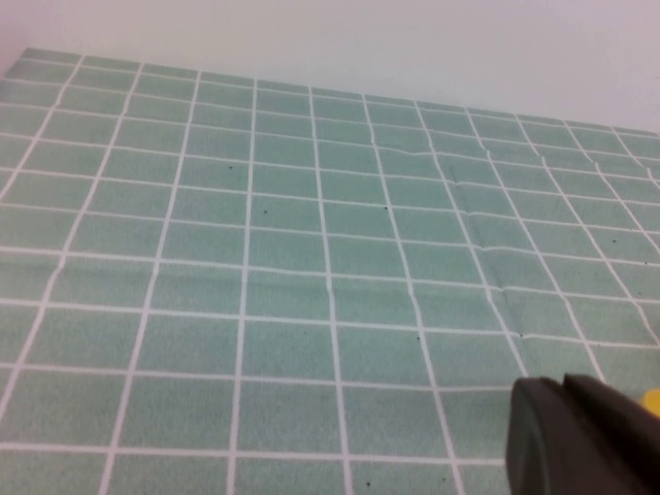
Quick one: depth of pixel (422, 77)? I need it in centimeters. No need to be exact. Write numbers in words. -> fifty-eight centimetres
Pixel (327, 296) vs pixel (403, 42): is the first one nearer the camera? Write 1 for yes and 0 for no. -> 1
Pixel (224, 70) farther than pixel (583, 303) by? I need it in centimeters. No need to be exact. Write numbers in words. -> seventeen centimetres
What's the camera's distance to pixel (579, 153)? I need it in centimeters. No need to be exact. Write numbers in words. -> fifty-six centimetres
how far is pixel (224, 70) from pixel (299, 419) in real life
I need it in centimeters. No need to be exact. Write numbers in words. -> thirty-seven centimetres
